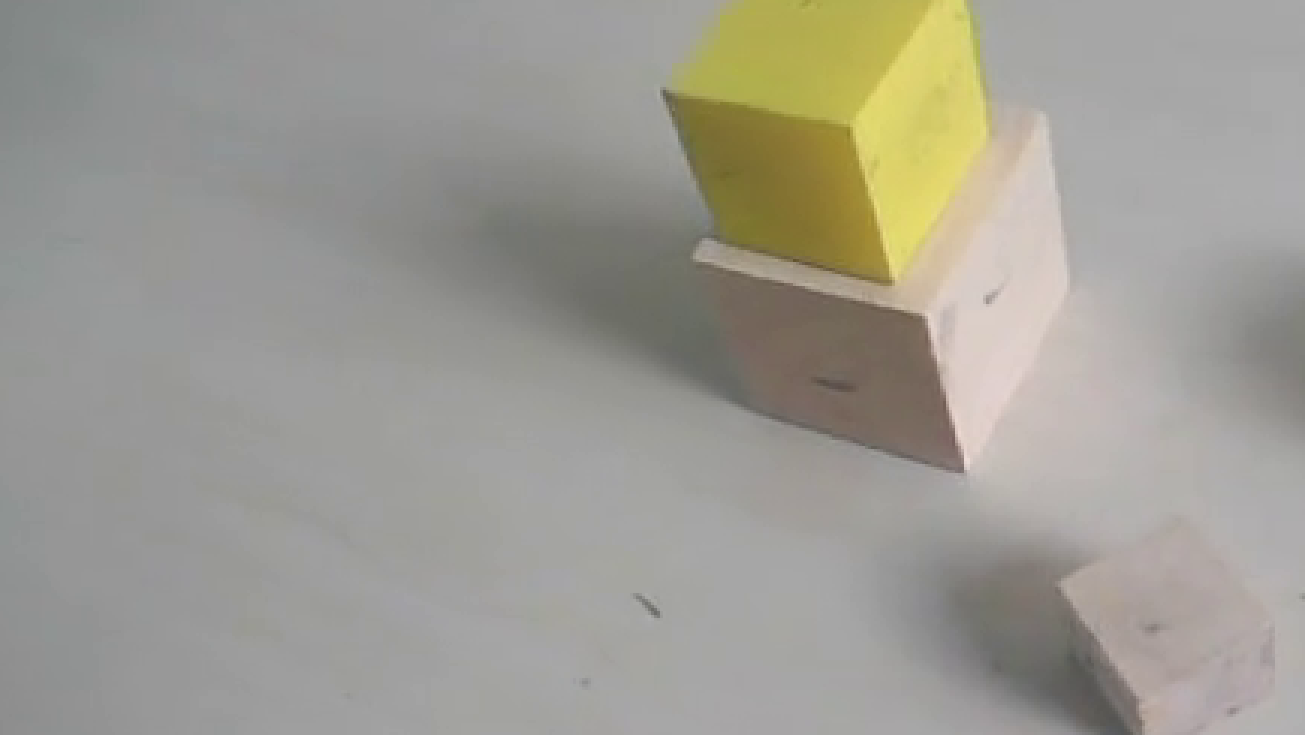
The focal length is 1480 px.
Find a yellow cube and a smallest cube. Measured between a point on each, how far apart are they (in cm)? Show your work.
Yellow cube: pixel (830, 109), depth ≈ 37.5 cm
Smallest cube: pixel (1173, 637), depth ≈ 38.1 cm
Gap across the image ≈ 16.0 cm
Depth gap = 38.1 − 37.5 = 0.6 cm
Total distance = √(gap across the image² + depth gap²) = √(16.0² + 0.6²) = 16.0 cm
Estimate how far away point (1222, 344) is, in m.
0.470
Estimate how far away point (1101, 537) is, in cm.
44.8
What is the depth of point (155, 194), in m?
0.690
